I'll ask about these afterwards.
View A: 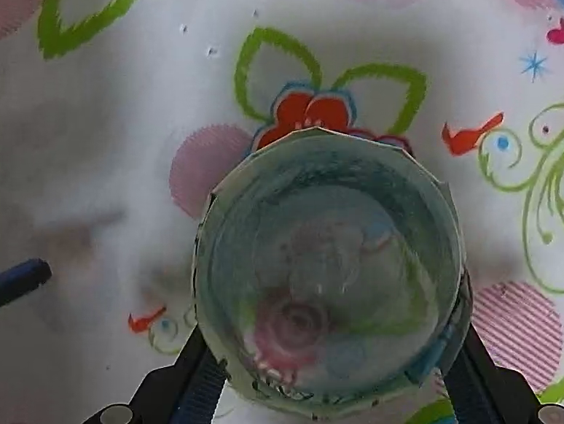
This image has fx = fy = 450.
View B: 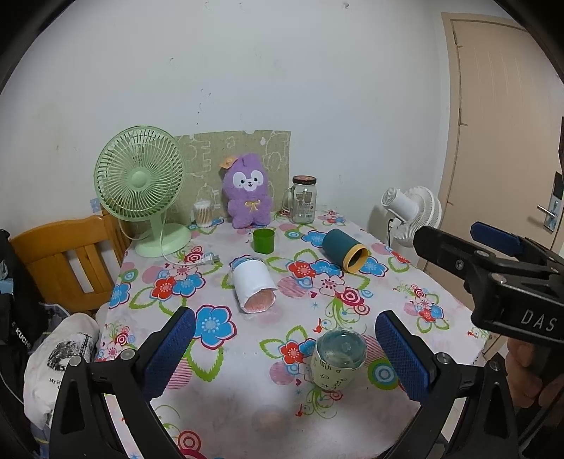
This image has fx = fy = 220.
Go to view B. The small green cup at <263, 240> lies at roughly 500 mm from the camera.
